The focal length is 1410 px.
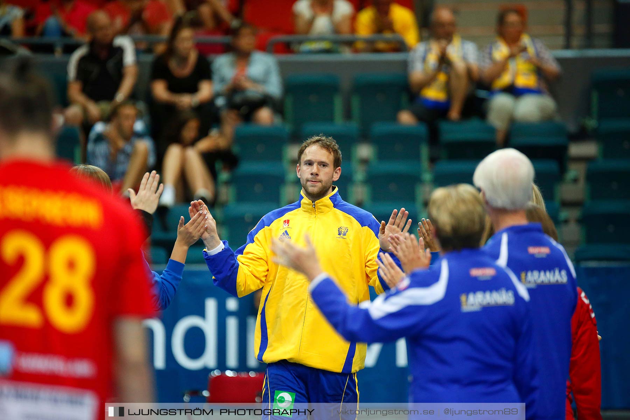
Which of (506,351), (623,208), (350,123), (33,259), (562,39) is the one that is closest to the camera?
(33,259)

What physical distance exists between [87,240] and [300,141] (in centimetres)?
1656

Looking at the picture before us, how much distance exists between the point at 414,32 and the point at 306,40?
85.0 inches

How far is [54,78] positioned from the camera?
20.9 meters

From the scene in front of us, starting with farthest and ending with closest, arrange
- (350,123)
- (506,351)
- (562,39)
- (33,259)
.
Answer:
(562,39)
(350,123)
(506,351)
(33,259)

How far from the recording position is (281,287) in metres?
8.97

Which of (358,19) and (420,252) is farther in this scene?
(358,19)

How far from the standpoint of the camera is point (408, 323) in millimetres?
5863

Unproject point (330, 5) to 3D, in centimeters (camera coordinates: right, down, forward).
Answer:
(23, -314, 2172)

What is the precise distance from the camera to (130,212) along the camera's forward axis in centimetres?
469

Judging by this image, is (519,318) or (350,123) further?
(350,123)

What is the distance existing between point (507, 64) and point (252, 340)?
7736mm

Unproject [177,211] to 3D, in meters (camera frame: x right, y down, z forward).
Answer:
(-1.61, 0.02, 16.55)

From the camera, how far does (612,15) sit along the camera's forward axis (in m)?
24.3

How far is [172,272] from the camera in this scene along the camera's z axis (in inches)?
331

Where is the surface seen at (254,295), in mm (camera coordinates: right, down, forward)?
(-584, 832, 13664)

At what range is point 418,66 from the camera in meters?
19.9

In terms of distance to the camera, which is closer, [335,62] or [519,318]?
[519,318]

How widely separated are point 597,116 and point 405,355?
841 cm

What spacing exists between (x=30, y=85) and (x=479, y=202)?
8.00 feet

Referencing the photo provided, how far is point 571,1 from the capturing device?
21047mm

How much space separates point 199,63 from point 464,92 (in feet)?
12.2

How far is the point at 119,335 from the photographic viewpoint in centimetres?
444
